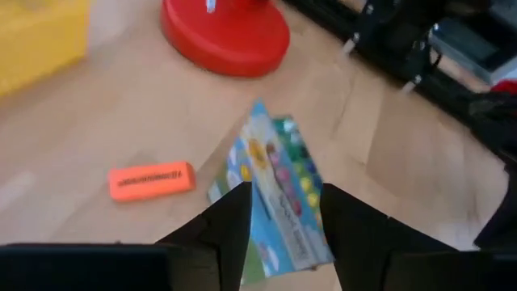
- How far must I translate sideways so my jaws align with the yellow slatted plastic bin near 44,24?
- left by 15.4 centimeters
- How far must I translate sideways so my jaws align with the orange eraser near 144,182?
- left by 9.6 centimeters
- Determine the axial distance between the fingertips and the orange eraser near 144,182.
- 7.5 centimeters
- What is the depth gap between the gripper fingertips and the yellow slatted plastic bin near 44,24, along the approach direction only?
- 9.1 centimeters
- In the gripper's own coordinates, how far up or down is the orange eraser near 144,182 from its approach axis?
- down by 3.4 centimeters
